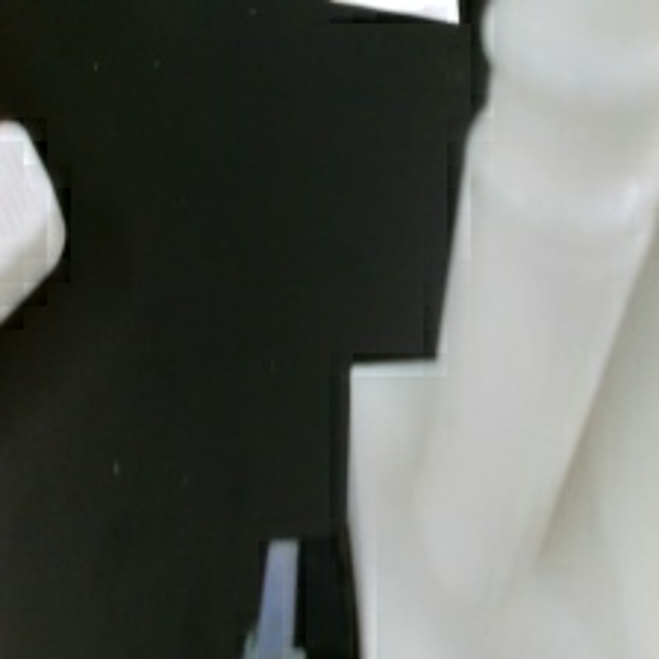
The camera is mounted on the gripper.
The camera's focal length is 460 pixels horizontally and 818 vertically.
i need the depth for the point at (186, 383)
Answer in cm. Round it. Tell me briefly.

17 cm, roughly.

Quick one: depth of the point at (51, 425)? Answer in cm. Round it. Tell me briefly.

16 cm or so.

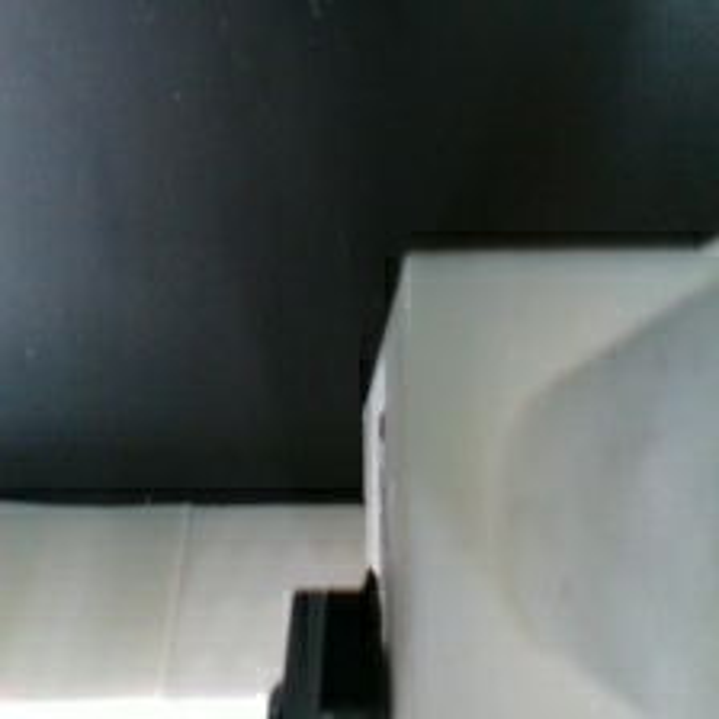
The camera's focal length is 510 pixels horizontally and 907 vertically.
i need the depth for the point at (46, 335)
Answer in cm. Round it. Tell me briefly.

11 cm, roughly.

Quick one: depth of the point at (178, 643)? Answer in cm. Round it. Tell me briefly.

11 cm or so.

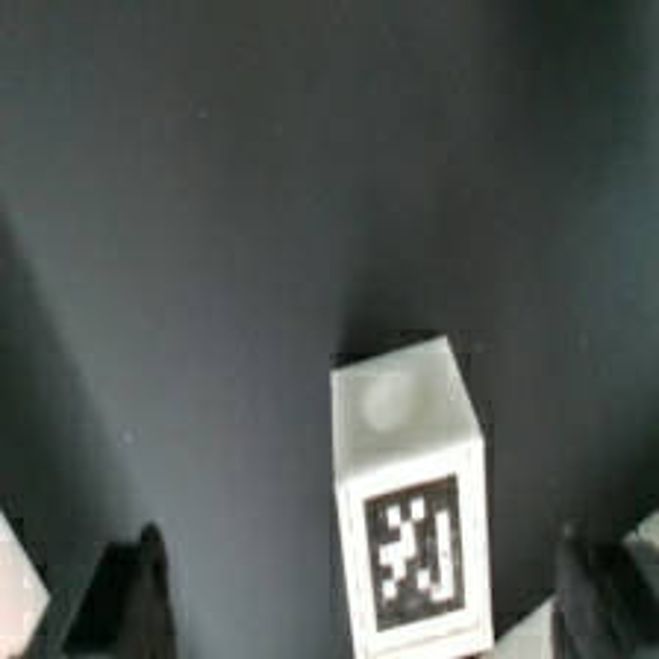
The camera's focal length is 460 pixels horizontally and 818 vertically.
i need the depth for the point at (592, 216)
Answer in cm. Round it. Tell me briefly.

11 cm, roughly.

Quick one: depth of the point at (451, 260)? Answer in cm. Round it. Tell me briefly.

12 cm or so.

